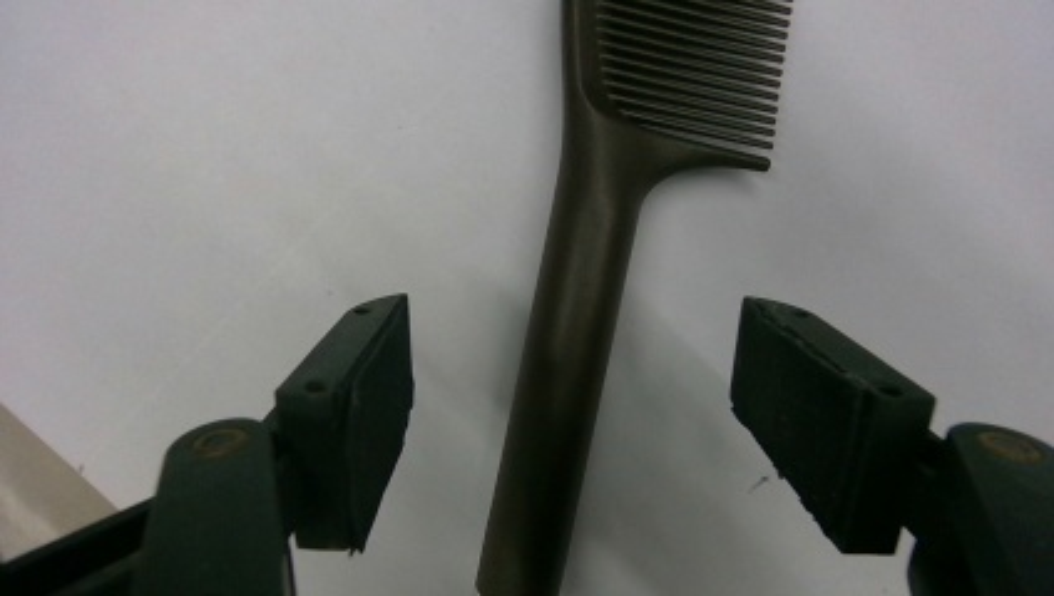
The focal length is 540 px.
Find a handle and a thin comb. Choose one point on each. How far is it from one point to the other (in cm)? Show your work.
Handle: at (602, 189), depth ≈ 11.5 cm
Thin comb: at (689, 50), depth ≈ 11.5 cm
Gap in the image plane ≈ 3.6 cm
Depth gap = 11.5 − 11.5 = 0.0 cm
Total distance = √(gap in the image plane² + depth gap²) = √(3.6² + 0.0²) = 3.6 cm
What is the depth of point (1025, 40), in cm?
11.9
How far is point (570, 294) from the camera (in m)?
0.12
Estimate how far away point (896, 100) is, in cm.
12.1
